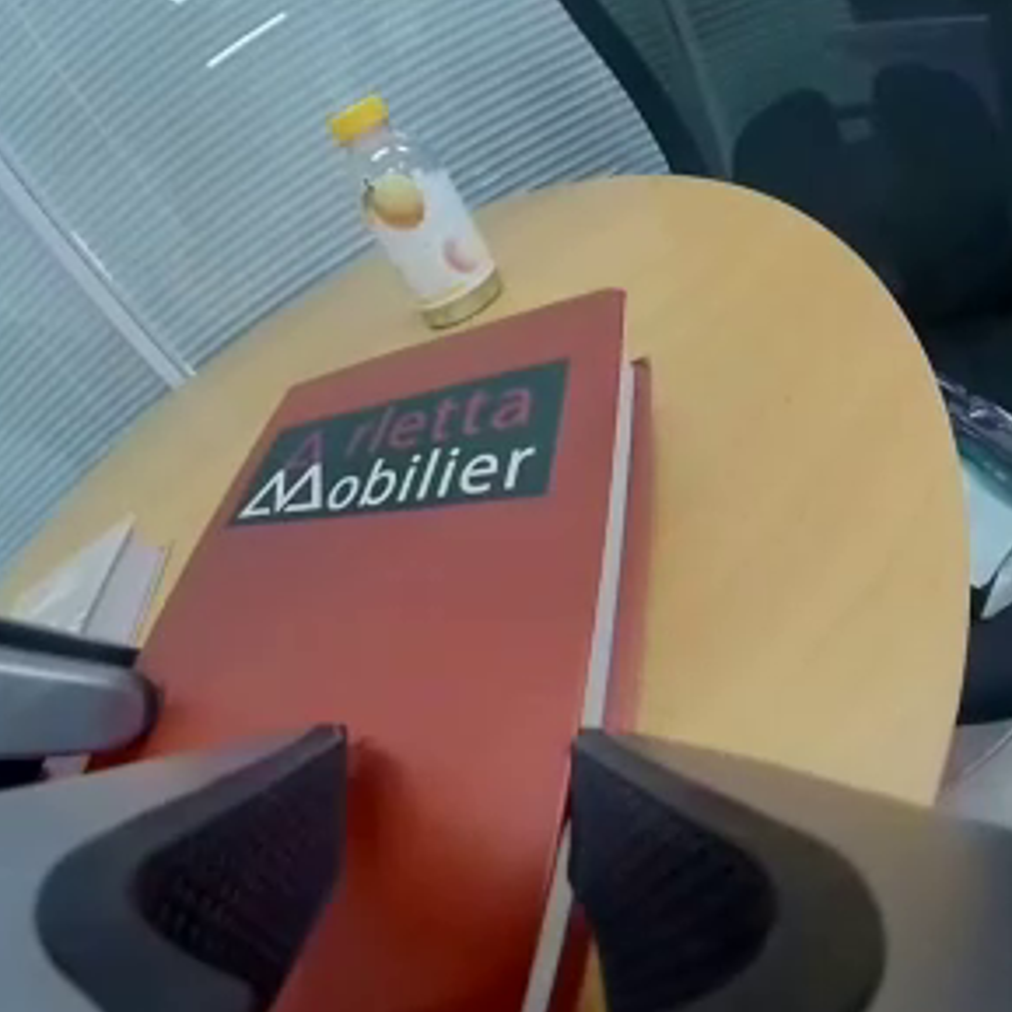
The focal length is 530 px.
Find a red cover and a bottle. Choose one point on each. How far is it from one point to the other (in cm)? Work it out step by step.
Red cover: pixel (432, 621), depth ≈ 12.2 cm
Bottle: pixel (411, 204), depth ≈ 33.8 cm
Difference across the image ≈ 21.5 cm
Depth difference = 33.8 - 12.2 = 21.6 cm
Straight-line distance = sqrt(difference across the image^2 + depth difference^2) = sqrt(21.5^2 + 21.6^2) = 30.5 cm
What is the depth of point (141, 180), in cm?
72.6
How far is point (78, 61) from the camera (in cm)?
60.2
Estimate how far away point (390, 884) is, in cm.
9.6
